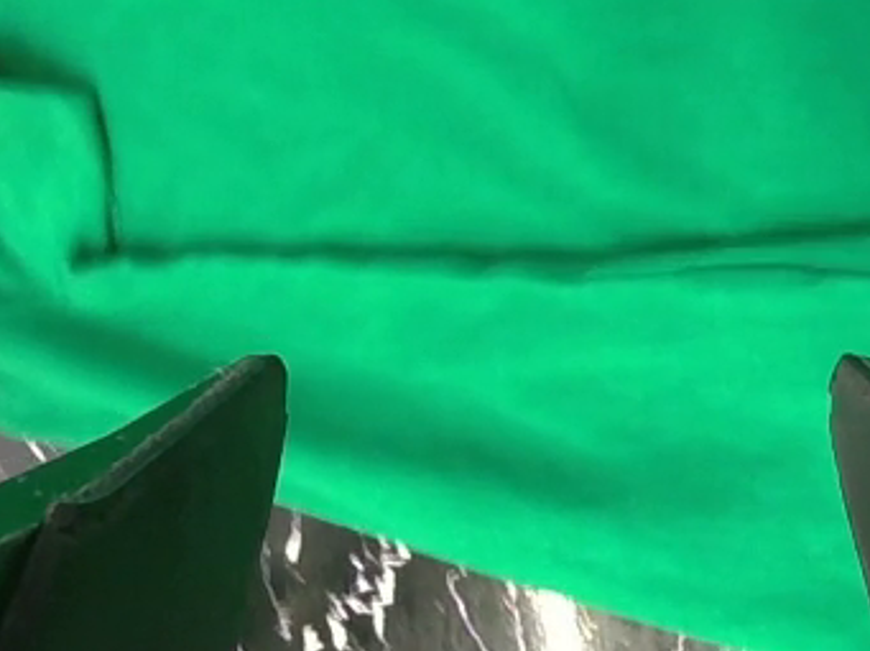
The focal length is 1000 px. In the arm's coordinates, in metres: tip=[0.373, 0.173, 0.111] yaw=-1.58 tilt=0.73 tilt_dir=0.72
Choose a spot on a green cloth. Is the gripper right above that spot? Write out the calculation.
Green cloth: pixel (560, 34)
Where the gripper would land: (777, 207)
Offset right in the image ≈ -0.056 m
Offset up in the image ≈ 0.035 m
Image right, in the arm's axes = (cos(yaw), sin(yaw)) = (cos(-1.58), sin(-1.58)) = (-0.009, -1.000)
Image up, in the arm's axes = (-sin(yaw), cos(yaw)) = (1.000, -0.009)
Move = offset right * image right + offset up * image up = -0.056 * (-0.009, -1.000) + 0.035 * (1.000, -0.009) = (0.036, 0.056) m
Target = tip + move = (0.373, 0.173) + (0.036, 0.056) = (0.409, 0.229) m
Length of the move = sqrt(0.036^2 + 0.056^2) = 0.067 m
Lined up (within 0.02 m)? 0.067 >= 0.02, so no
